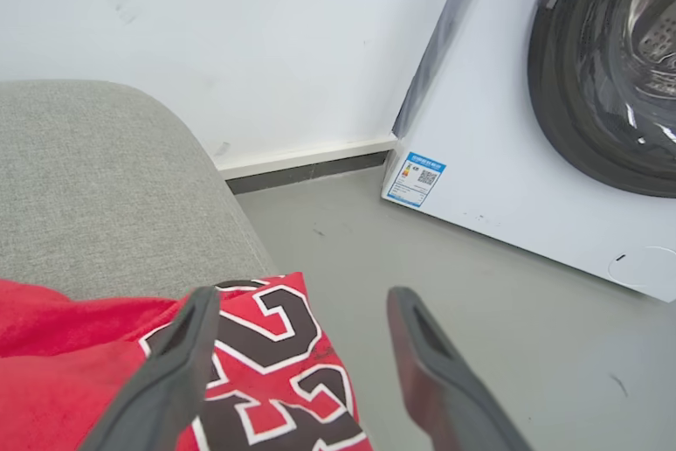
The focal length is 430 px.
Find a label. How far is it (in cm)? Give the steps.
Location: (420, 172)
Edges: (401, 201), (428, 159)
Span in the image = √((428 − 401)² + (201 − 159)²) = 50 px
Real span ≈ 10.0 cm
Depth = focal length × real span / span in the image = 430 × 10.0 / 50 = 86.0 cm
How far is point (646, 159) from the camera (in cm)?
64.9
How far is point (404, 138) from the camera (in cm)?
80.8
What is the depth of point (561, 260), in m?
0.872
